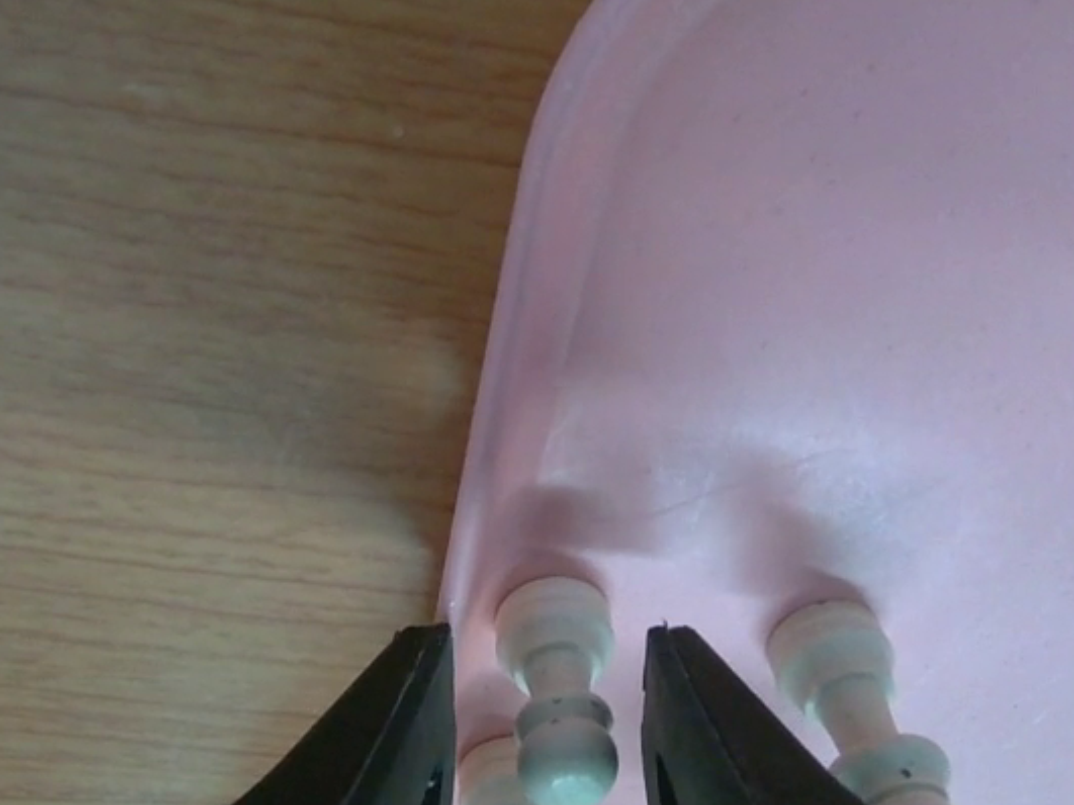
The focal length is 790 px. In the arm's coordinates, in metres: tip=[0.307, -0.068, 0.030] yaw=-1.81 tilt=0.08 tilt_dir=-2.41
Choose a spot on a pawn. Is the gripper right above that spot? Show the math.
Pawn: at (551, 623)
Going straight down, the gripper lands at: (552, 675)
Error right in the picture ≈ 0.001 m
Error up in the picture ≈ 0.001 m
Picture right, in the arm's axes = (cos(yaw), sin(yaw)) = (cos(-1.81), sin(-1.81)) = (-0.237, -0.972)
Picture up, in the arm's axes = (-sin(yaw), cos(yaw)) = (0.972, -0.237)
Move = error right × picture right + error up × picture up = 0.001 × (-0.237, -0.972) + 0.001 × (0.972, -0.237) = (0.001, -0.001) m
New position = tip + move = (0.307, -0.068) + (0.001, -0.001) = (0.308, -0.069) m
Distance to move = √(0.001² + (-0.001)²) = 0.001 m
Lined up (within 0.02 m)? 0.001 < 0.02, so yes
